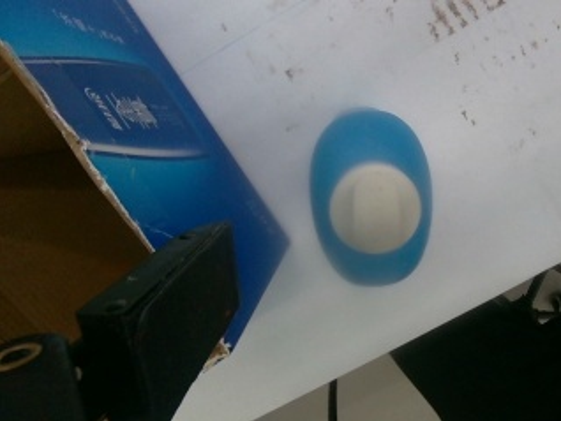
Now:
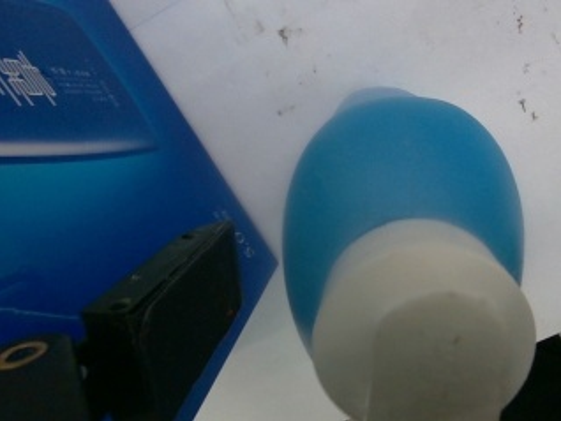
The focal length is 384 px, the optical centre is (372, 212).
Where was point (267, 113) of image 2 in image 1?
[279, 130]
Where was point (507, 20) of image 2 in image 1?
[447, 56]
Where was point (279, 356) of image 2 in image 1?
[293, 319]
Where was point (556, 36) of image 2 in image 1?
[483, 65]
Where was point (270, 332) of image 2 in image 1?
[286, 298]
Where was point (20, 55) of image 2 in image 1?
[138, 98]
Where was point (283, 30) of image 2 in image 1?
[288, 71]
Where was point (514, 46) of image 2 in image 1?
[454, 74]
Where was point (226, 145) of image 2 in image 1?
[250, 154]
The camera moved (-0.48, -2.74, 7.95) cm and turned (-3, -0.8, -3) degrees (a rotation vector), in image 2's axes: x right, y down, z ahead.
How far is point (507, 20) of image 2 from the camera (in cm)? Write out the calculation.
In image 1: (447, 56)
Lens distortion: small
Without the rotation = (447, 56) rotated by (3, 0.8, 3) degrees = (463, 36)
Disparity in x = 463 - 507 = -44 px
Pixels from centre = 463 - 372 = 91 px
Depth = (focal length × move right - pixels from centre × move ahead) / disparity = (384 × (-0.48) - 91 × 7.95) / (-44) = (-184.32 - 723.45) / (-44) = -907.77 / (-44) = 20.6 cm
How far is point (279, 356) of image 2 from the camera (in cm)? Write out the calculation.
In image 1: (293, 319)
Lens distortion: small
Without the rotation = (293, 319) rotated by (3, 0.8, 3) degrees = (295, 293)
Disparity in y = 293 - 356 = -63 px
Pixels from centre = 293 - 212 = 81 px
Depth = (focal length × move down - pixels from centre × move ahead) / disparity = (384 × (-2.74) - 81 × 7.95) / (-63) = (-1052.16 - 643.95) / (-63) = -1696.11 / (-63) = 26.9 cm
